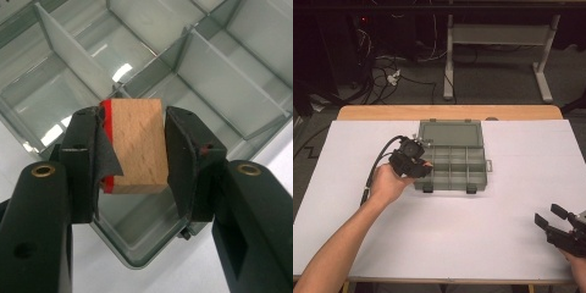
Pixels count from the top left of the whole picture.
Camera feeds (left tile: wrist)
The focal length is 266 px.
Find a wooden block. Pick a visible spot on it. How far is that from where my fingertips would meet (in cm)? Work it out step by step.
Where the fingertips would meet: at (130, 135), depth ≈ 10.8 cm
Wooden block: at (137, 147), depth ≈ 9.6 cm
Forward = object depth − fingertip depth = 9.6 − 10.8 = -1.2 cm
Right of the fingertips ≈ 0.2 cm
Down from the fingertips ≈ 0.5 cm
Straight-line distance = √(forward² + right² + down²) = √((-1.2)² + 0.2² + 0.5²) = 1.3 cm
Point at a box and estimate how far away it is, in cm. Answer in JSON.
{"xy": [202, 67], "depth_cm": 14.6}
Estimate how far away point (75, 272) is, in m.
0.144
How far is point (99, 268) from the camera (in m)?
0.145
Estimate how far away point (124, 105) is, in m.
0.098
